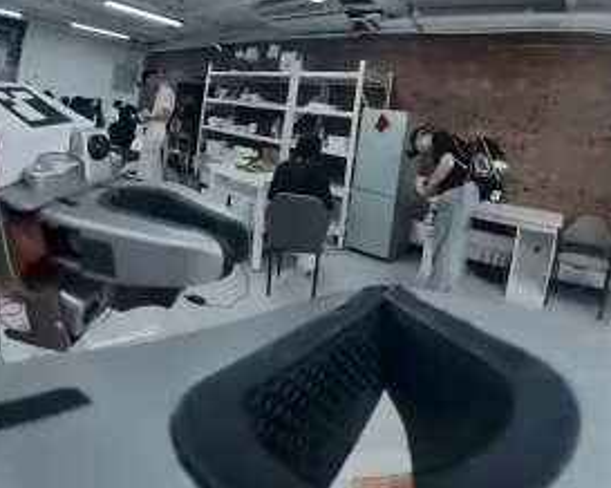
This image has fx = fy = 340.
measured depth of the spot at pixel (594, 72) (feet):
6.9
the spot at pixel (600, 303) distance from lens (feet):
7.7
the spot at pixel (603, 184) z-depth (feet):
7.7
